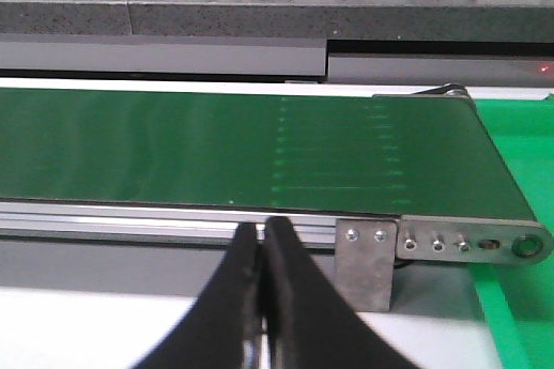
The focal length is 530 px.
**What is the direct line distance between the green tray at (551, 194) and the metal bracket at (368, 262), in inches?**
approx. 7.9 inches

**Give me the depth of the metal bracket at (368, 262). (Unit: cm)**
approx. 30.4 centimetres

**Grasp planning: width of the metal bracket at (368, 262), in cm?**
approx. 3.3 centimetres

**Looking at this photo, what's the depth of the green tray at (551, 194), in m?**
approx. 0.414 metres

